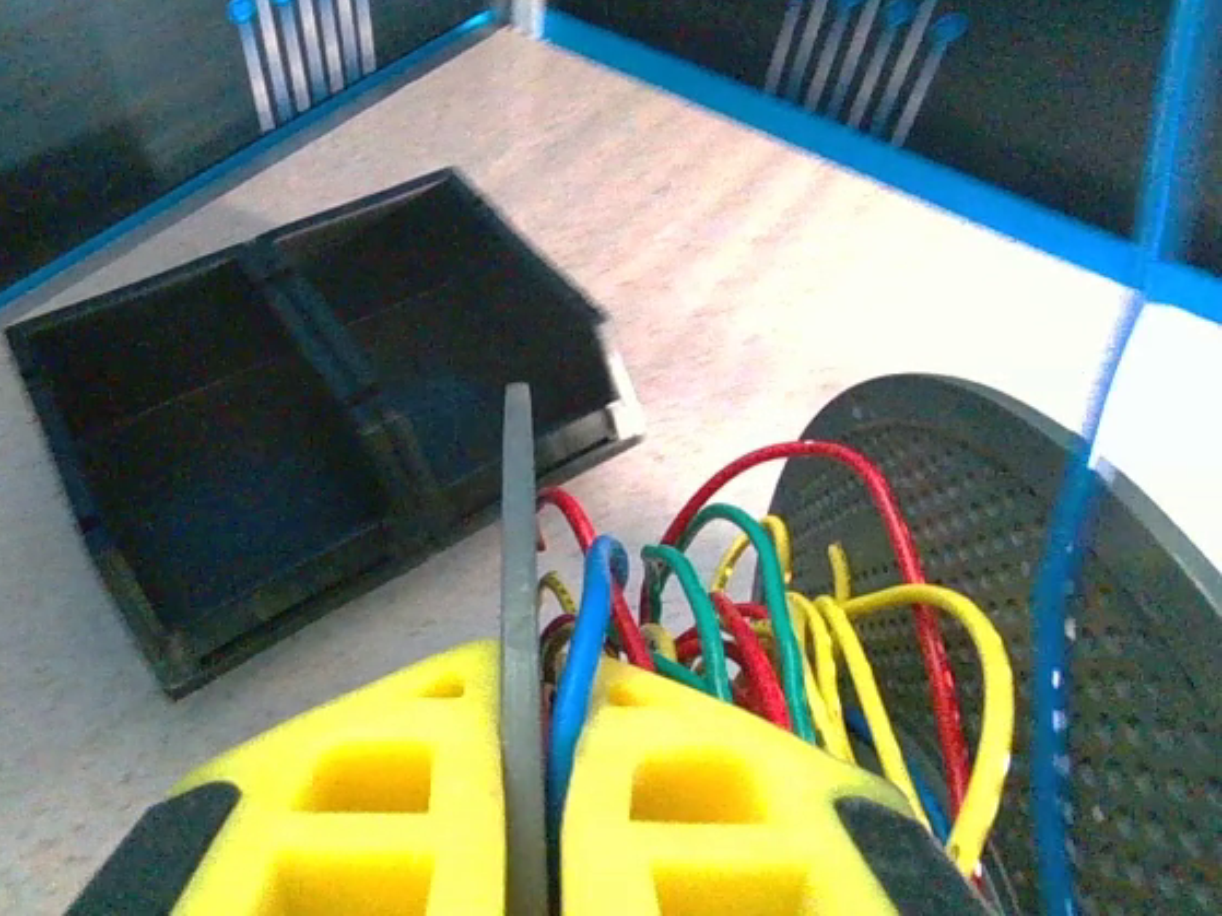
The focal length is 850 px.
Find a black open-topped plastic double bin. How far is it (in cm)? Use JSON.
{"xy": [272, 414], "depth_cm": 45.1}
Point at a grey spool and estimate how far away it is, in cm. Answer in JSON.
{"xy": [530, 840], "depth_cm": 6.7}
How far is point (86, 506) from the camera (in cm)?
32.4
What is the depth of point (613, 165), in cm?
61.8
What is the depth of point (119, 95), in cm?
52.6
